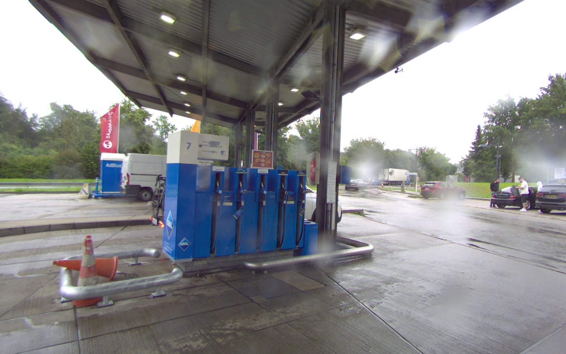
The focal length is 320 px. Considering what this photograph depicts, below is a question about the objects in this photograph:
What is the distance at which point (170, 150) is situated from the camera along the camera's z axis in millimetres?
4643

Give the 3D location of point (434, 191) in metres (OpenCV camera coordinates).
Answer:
(13.88, 1.24, 30.18)

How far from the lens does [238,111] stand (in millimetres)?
20680

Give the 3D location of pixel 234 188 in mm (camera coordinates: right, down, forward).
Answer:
(-765, 172, 5056)

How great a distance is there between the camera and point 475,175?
46.8 meters

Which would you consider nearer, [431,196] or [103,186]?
[103,186]

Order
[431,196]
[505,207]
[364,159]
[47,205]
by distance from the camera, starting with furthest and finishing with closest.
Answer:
[364,159] → [431,196] → [505,207] → [47,205]

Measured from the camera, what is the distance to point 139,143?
41.2 metres

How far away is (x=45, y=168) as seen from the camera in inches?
1443

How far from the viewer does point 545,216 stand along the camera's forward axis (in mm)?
14632

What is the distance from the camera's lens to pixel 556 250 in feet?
23.2

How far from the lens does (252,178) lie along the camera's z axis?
536 centimetres

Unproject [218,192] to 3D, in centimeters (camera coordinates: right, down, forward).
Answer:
(-98, 23, 487)

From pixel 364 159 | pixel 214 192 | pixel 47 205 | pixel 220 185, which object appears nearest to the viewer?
pixel 214 192

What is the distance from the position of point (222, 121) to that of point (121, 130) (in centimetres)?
1990

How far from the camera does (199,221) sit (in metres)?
4.71

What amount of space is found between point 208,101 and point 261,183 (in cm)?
1547

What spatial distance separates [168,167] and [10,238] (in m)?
4.58

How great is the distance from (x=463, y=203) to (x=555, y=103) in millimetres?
38272

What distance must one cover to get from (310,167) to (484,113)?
58.1m

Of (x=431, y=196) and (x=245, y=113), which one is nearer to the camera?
(x=245, y=113)

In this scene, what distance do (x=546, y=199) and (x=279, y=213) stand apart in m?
18.2

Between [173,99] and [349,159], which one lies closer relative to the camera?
[173,99]
